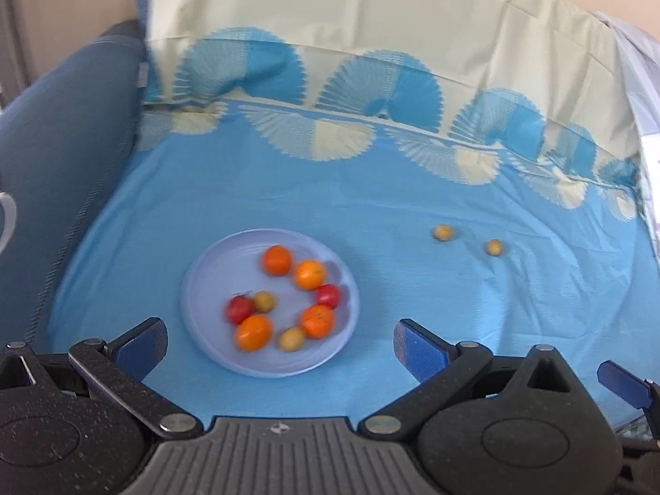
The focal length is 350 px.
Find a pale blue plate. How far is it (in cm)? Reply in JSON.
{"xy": [228, 270], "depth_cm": 42.0}
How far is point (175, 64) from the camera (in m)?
0.574
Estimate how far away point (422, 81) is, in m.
0.619
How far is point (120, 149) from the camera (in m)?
0.522
